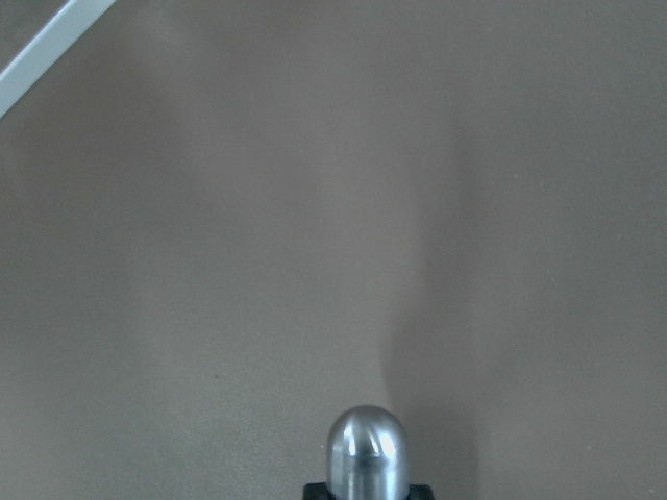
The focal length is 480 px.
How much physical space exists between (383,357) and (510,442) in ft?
0.17

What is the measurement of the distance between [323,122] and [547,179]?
2.86 inches

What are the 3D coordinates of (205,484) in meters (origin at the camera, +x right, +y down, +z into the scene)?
(-0.053, 0.096, 0.201)

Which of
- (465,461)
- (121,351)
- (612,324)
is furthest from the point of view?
(121,351)

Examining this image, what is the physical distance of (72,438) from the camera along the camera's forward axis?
212 mm

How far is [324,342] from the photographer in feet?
0.58

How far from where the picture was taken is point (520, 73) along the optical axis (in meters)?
0.14

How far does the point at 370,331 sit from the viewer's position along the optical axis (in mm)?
171

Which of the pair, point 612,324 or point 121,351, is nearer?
point 612,324

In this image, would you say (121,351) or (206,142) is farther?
(121,351)

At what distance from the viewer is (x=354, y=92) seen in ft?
0.51

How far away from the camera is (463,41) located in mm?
146

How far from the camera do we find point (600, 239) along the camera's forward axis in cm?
14.8

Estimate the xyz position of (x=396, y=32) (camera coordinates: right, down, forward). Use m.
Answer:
(0.019, -0.068, 0.149)

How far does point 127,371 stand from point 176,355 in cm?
2.5

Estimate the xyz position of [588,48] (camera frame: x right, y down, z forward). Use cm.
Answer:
(7.3, -5.9, 13.9)

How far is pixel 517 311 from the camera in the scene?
0.518 feet

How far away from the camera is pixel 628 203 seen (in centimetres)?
14.4

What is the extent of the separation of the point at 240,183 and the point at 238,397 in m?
0.08

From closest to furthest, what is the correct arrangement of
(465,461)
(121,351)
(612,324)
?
(612,324) < (465,461) < (121,351)

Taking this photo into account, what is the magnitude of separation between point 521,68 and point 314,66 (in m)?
0.06

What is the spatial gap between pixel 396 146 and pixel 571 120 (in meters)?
0.05
